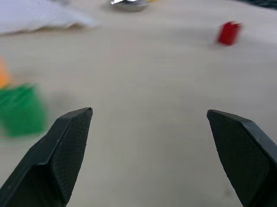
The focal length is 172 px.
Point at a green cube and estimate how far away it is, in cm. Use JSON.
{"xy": [19, 110], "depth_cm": 14.3}
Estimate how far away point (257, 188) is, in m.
0.06
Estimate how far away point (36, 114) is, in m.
0.15
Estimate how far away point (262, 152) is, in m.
0.06
